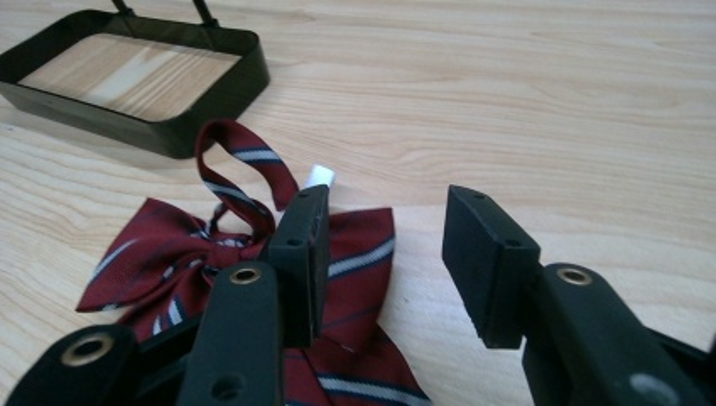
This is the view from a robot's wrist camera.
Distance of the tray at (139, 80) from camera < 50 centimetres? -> Yes
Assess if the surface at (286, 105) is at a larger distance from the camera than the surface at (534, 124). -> Yes
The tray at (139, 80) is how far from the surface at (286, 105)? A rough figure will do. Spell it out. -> Twelve centimetres
